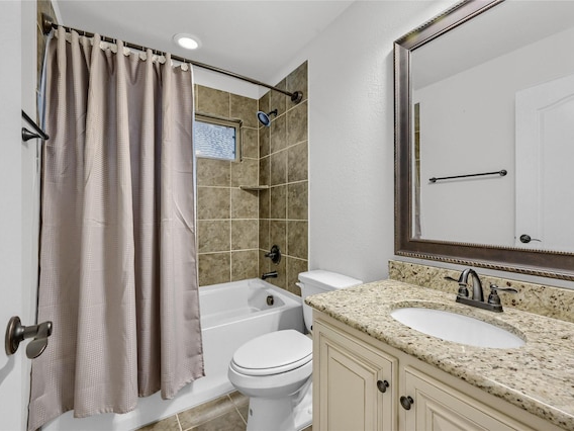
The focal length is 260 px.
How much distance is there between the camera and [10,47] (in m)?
0.52

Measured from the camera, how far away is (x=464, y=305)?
0.91 meters

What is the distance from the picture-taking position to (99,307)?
4.44ft

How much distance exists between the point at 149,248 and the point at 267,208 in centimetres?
121

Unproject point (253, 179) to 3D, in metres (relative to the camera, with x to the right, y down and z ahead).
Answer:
(-0.34, -0.36, 2.62)

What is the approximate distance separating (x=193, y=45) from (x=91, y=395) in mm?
2270

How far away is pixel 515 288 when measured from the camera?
0.86 meters

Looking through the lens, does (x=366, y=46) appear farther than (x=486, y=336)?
Yes

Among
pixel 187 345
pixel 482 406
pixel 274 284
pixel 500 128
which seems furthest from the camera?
pixel 274 284

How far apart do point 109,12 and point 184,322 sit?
1.95m

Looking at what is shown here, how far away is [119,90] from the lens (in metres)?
1.43

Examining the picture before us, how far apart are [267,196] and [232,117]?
82 centimetres

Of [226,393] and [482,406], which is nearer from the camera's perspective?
[482,406]

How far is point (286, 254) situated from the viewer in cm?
221

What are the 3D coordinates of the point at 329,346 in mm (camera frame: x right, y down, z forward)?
(157, 471, 924)

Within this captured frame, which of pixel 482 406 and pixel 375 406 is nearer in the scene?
pixel 482 406

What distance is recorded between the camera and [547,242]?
0.83 meters

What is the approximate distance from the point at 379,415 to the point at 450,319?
1.38ft

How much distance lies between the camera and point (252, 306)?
2.53 m

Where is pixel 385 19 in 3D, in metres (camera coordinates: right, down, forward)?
(0.52, -1.03, 1.34)

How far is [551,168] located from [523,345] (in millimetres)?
583

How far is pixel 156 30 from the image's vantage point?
1817 millimetres

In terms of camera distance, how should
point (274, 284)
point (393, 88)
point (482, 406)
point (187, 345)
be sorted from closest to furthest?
1. point (482, 406)
2. point (393, 88)
3. point (187, 345)
4. point (274, 284)
